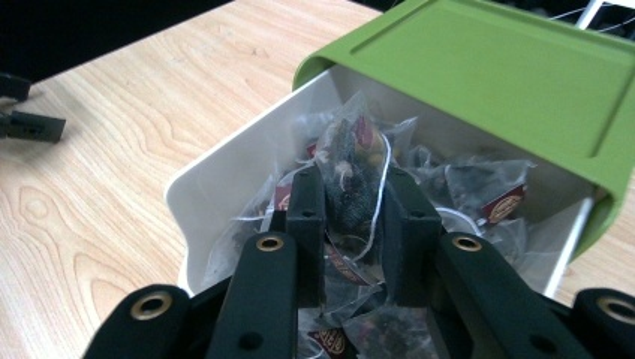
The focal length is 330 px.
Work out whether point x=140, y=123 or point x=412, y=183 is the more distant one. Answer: point x=140, y=123
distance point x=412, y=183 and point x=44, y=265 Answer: around 0.269 m
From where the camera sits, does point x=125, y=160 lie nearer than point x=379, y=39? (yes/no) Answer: no
